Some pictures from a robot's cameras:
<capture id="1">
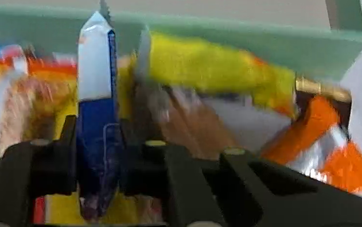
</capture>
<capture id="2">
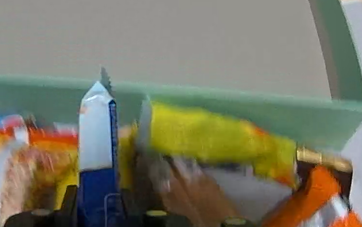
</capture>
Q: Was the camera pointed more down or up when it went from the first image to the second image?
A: Up.
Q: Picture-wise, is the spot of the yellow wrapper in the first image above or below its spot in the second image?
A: Above.
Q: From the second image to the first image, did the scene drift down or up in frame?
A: Up.
